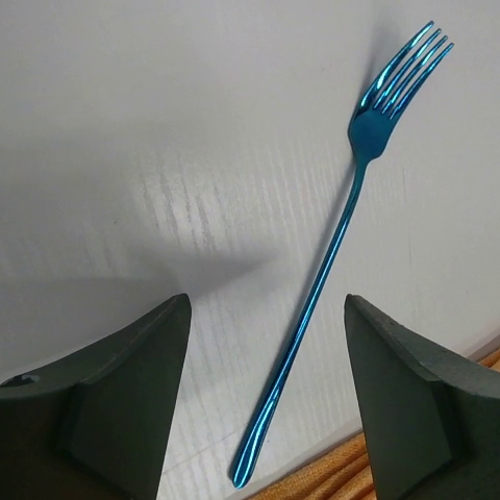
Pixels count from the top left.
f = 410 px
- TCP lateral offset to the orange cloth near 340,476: 4 centimeters to the right.
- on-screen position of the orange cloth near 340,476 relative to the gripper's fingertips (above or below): Below.
